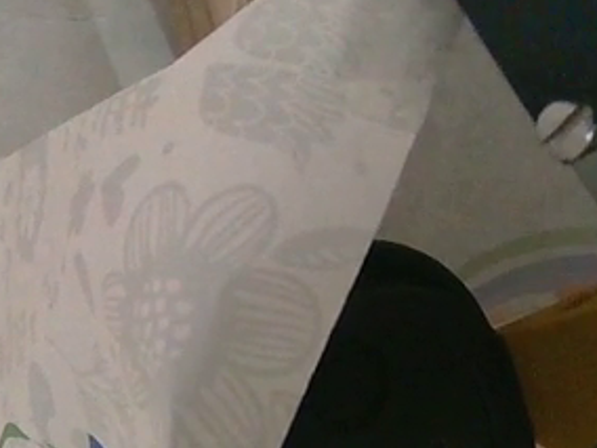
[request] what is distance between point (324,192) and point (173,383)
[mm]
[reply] ~25 millimeters.
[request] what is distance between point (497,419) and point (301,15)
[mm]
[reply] ~111 millimeters.
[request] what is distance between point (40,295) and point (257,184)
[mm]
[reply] ~60 millimeters.
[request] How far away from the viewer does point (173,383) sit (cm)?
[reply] ~8.4 centimeters.
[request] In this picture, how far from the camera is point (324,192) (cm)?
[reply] ~8.8 centimeters.
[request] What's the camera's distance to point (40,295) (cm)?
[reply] ~13.2 centimeters.
